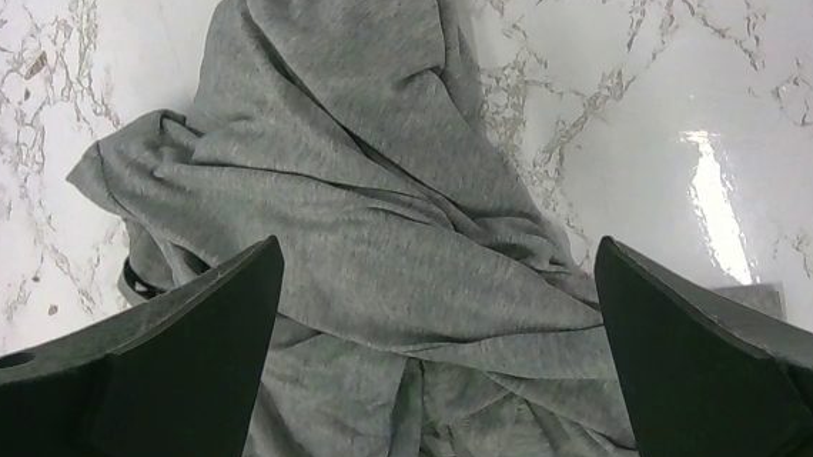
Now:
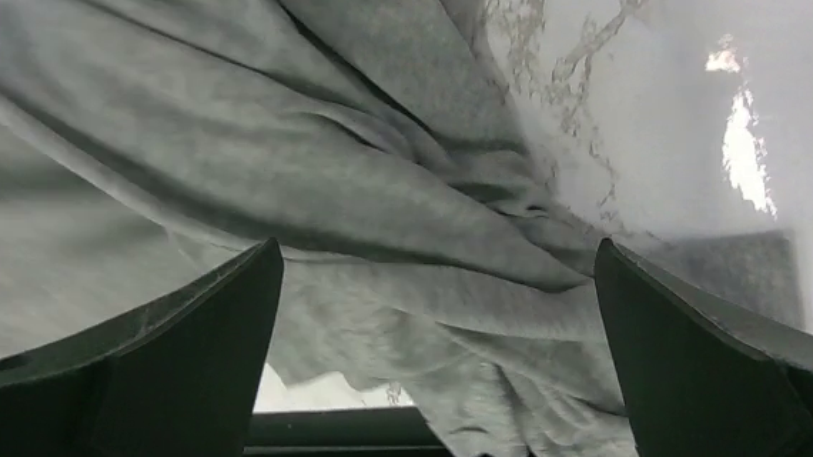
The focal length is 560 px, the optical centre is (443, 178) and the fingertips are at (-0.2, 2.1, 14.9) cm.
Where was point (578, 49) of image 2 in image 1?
[552, 142]
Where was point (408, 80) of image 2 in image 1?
[435, 168]
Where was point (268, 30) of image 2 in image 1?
[328, 143]
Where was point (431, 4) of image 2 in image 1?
[449, 109]
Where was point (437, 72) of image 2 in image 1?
[456, 159]
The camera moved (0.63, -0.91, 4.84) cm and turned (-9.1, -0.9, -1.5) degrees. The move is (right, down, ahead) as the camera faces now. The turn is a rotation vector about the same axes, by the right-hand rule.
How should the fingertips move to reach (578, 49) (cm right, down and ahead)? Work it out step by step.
In image 1: (552, 142)
Lens distortion: small
Corrected for the turn = (552, 142) rotated by (9.1, 0.9, 1.5) degrees = (566, 54)
Shift in x = 566 − 578 = -12 px
Pixels from centre = 566 − 443 = 123 px
Depth = (focal length × move right − pixels from centre × move ahead) / shift = (560 × 0.63 − 123 × 4.84) / (-12) = (352.8 − 595.32) / (-12) = -242.52 / (-12) = 20.2 cm
Right of the camera = (x − centre x) × depth / focal length = (578 − 443) × 20.2 / 560 = 4.9 cm
Down from the camera = (y − centre y) × depth / focal length = (49 − 178) × 20.2 / 560 = -4.7 cm
Offset = (right, down, depth) − fingertips = (4.9, -4.7, 20.2) − (-0.2, 2.1, 14.9) = (5.1, -6.8, 5.3) cm
Would the fingertips close on that exact spot? no
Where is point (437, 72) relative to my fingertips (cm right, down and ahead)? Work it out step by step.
In image 1: (456, 159)
Lens distortion: too large to triangulate
Depth by eye ≈ 20.6 cm
Right of the camera = (x − centre x) × depth / focal length = (437 − 443) × 20.6 / 560 = -0.2 cm
Down from the camera = (y − centre y) × depth / focal length = (72 − 178) × 20.6 / 560 = -3.9 cm
Offset = (right, down, depth) − fingertips = (-0.2, -3.9, 20.6) − (-0.2, 2.1, 14.9) = (0.0, -6.0, 5.7) cm
Would the fingertips close on that exact spot? no
